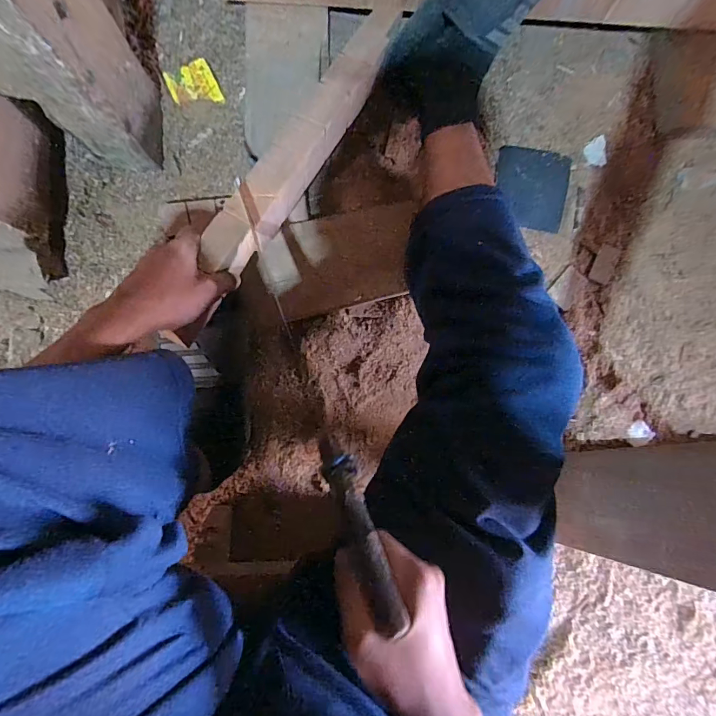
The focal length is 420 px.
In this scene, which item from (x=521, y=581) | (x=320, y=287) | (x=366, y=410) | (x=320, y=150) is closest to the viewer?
(x=521, y=581)

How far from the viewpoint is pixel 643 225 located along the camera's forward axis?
0.64m

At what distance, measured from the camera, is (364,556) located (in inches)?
11.23

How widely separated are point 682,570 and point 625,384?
0.34 metres

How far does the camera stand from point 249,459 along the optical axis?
0.57 meters

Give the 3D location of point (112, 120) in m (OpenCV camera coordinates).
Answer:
(-0.259, -0.250, 0.447)

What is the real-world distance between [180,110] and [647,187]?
0.68m

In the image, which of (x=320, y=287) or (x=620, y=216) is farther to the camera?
(x=620, y=216)

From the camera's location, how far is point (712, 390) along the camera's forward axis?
649mm

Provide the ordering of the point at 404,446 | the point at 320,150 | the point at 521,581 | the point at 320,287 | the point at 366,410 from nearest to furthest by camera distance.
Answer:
the point at 521,581, the point at 404,446, the point at 320,150, the point at 320,287, the point at 366,410

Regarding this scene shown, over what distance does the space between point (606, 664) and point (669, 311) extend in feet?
1.74

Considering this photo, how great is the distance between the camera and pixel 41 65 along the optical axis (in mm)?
369

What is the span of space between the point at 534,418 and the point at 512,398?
0.078 feet

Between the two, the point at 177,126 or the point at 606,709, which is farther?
the point at 606,709

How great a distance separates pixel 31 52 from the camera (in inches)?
13.90

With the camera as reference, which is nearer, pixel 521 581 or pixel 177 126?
pixel 521 581

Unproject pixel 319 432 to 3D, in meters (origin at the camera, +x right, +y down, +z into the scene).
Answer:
(-0.054, 0.105, 0.595)

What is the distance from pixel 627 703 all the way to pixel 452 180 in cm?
78.1

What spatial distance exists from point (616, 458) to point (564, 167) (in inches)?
17.01

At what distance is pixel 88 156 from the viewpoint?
53.3 cm

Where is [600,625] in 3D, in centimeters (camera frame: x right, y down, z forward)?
(35.4, 39.2, 61.9)

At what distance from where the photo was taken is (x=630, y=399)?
0.64 meters

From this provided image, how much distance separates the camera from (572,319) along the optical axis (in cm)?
62.7
